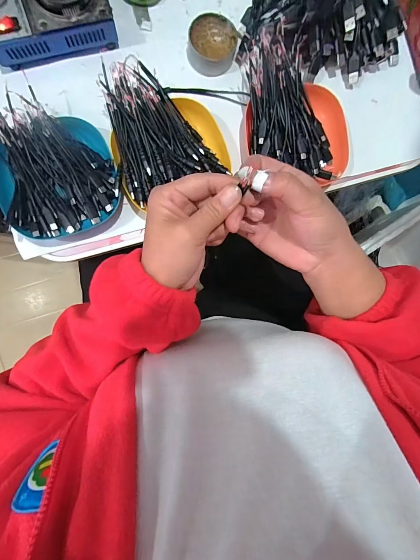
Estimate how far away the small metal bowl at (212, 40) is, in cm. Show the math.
Edges: (212, 12), (212, 76)
Physical size ≈ 8.5 cm
Size in the image = 76 - 12 = 64 px
Focal length ≈ 290 px
Distance = focal length · physical size / size in the image = 290 · 8.5 / 64 = 38.5 cm
